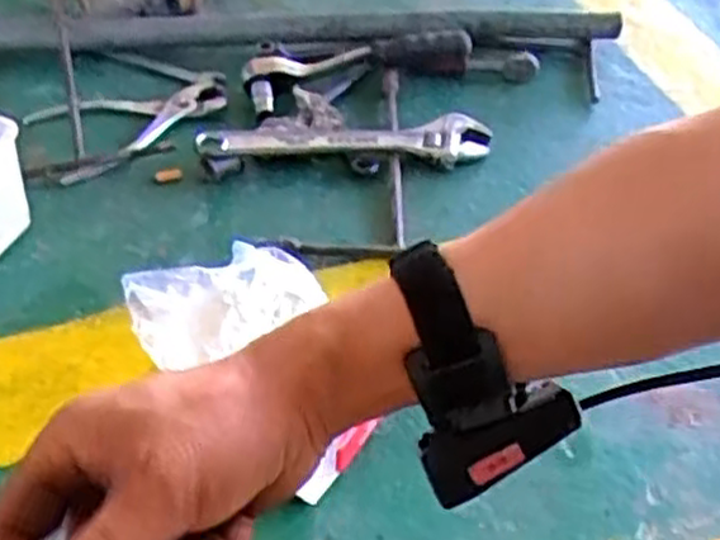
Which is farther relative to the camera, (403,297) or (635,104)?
(635,104)

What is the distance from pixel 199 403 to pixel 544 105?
2.356ft

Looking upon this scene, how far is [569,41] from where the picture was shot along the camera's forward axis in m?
1.035

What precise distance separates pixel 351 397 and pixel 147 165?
1.815ft

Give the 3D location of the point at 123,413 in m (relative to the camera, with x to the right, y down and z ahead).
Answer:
(-0.083, 0.051, 0.319)

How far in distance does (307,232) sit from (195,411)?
1.732ft

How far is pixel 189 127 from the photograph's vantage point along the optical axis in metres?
0.881

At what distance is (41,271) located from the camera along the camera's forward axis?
29.94 inches

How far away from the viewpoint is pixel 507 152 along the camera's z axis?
2.935 ft

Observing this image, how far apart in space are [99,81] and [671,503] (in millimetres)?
716

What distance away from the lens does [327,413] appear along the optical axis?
1.132 ft

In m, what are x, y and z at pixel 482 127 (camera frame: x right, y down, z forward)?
(0.123, -0.144, 0.910)

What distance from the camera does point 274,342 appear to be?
1.118 feet

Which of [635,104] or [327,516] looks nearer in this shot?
[327,516]

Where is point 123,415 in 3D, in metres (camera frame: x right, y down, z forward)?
(-0.083, 0.051, 0.318)

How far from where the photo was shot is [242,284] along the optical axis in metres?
0.674

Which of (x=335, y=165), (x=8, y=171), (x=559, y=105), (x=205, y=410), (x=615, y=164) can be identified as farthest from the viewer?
(x=559, y=105)

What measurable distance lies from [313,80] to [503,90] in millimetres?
217

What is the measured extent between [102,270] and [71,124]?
19.0cm

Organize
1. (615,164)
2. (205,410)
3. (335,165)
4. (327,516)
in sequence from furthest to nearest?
1. (335,165)
2. (327,516)
3. (615,164)
4. (205,410)

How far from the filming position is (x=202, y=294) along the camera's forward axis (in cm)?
66.8

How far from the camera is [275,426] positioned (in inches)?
12.68

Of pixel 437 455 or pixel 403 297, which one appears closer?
pixel 403 297
